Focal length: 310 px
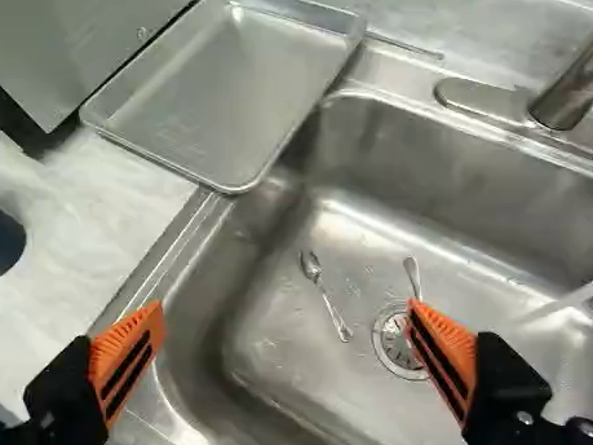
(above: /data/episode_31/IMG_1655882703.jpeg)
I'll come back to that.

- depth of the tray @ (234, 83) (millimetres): 399
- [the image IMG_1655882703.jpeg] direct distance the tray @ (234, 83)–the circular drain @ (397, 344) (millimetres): 438
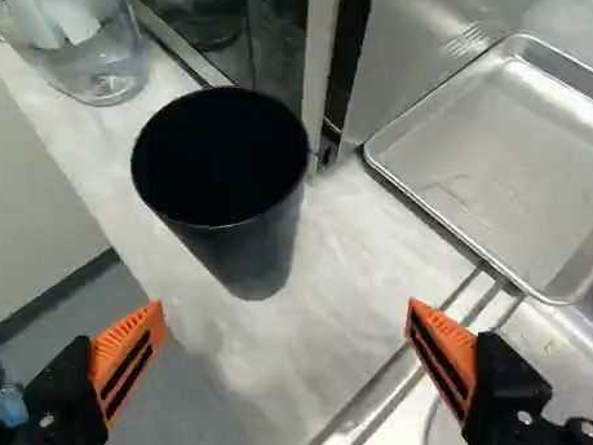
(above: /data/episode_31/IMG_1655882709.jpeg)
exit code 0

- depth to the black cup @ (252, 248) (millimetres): 161
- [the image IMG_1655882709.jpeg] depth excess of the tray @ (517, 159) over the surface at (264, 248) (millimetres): 189
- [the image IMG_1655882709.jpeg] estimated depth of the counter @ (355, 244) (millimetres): 309
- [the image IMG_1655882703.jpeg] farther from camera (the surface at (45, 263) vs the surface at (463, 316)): surface at (463, 316)
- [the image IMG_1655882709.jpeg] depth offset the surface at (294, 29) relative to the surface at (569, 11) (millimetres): -196
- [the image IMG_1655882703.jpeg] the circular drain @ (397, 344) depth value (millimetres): 467
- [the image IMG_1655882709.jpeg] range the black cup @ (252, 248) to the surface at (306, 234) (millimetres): 155
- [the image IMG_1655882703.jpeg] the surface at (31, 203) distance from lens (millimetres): 314
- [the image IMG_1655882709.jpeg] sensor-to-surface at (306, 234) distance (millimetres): 312
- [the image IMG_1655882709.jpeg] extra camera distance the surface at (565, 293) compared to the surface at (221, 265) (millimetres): 85
